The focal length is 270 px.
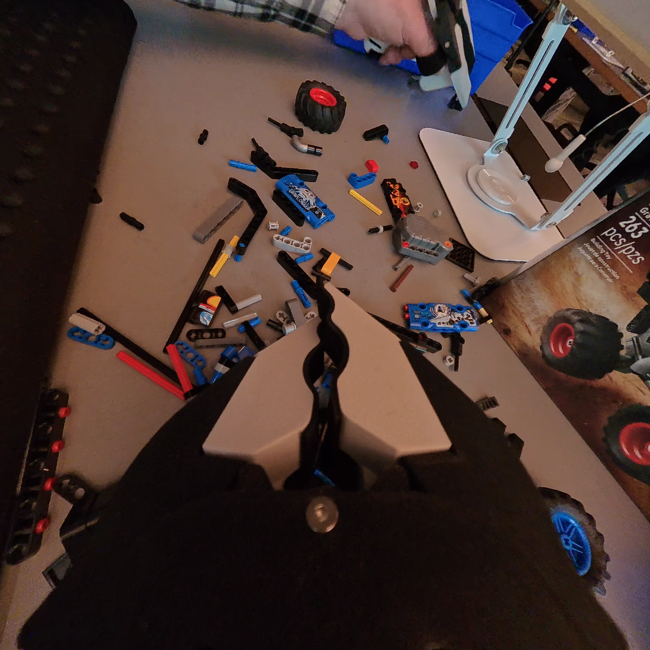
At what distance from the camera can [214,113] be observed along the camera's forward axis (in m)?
0.27

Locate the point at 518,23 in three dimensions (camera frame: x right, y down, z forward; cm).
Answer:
(29.0, -45.1, 40.8)

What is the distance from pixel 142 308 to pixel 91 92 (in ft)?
0.60

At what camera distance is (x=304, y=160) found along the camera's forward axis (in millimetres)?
280

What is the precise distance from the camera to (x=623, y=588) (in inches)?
7.31

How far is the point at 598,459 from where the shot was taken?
0.743 ft

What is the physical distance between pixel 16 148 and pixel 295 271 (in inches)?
7.37

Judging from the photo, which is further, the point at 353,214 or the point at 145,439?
the point at 353,214

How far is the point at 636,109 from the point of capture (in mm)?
1194

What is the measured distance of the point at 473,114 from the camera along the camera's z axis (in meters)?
0.46

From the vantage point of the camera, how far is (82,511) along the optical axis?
11.4cm

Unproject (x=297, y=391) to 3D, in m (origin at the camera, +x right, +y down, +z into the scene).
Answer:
(-0.008, 0.019, 0.079)

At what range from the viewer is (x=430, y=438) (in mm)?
66

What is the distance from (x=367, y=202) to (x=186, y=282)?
0.19 metres

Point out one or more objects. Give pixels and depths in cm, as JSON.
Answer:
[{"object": "printed cardboard box", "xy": [580, 334], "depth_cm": 20.2}]

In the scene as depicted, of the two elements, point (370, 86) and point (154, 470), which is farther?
point (370, 86)

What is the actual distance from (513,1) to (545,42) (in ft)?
0.90

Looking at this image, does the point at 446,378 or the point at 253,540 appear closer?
the point at 253,540
